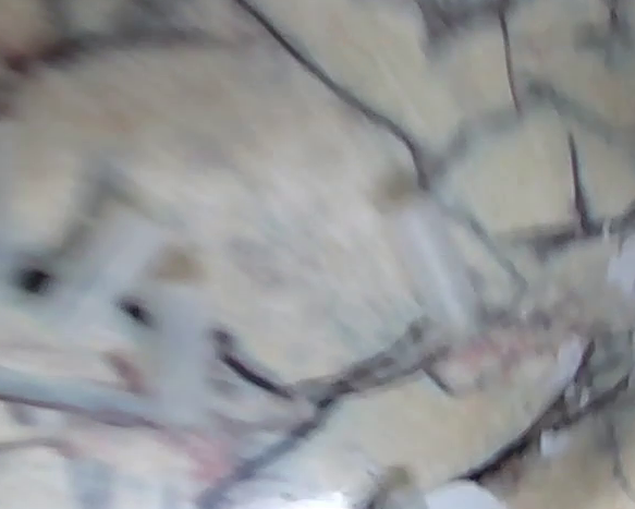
[request] Determine whether the surface at (615, 112) is positioned at a distance of less than 420 millimetres from the camera. Write 1 for yes and 0 for no.
[reply] 1
[request] Under 90 millimetres from the camera, the surface at (358, 186)? Write 1 for yes and 0 for no.
[reply] 0
[request] Depth ordering question: the surface at (401, 334) in front of the surface at (12, 61) relative to the camera? Write 1 for yes and 0 for no.
[reply] 0
[request] Camera distance of the surface at (417, 34)?
[reply] The surface at (417, 34) lies at roughly 207 millimetres from the camera.
[request] Looking at this photo, what's the depth of the surface at (429, 38)?
[reply] From where the picture was taken, the surface at (429, 38) is about 209 millimetres away.
[request] How far would I have to move to get from the surface at (111, 45) to the surface at (401, 334) in a straight line?
[reply] The estimated distance from the surface at (401, 334) to the surface at (111, 45) is 115 millimetres.
